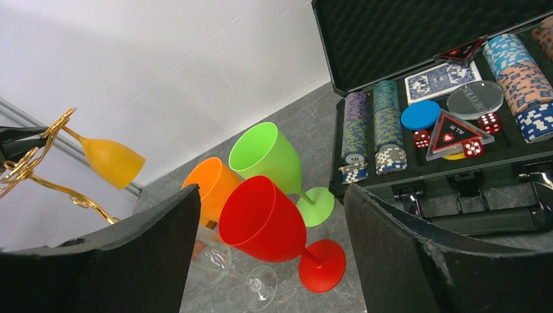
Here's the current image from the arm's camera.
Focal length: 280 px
Question: Is the camera closer to the point at (137,196) than to the point at (445,221)?
1: Yes
2: No
Answer: 2

Question: Is the camera closer to the point at (208,289) than to the point at (518,202)?
1: No
2: Yes
Answer: 1

Question: Is the camera closer to the point at (346,266) than to the point at (523,233)?
1: Yes
2: No
Answer: 2

Question: The point at (131,185) — depth?
1: 2125 mm
2: 1005 mm
Answer: 2

Question: Give an estimate of the distance between the point at (523,233) and the point at (137,196).
1: 1752 mm
2: 642 mm
3: 1061 mm
4: 2894 mm
Answer: 3

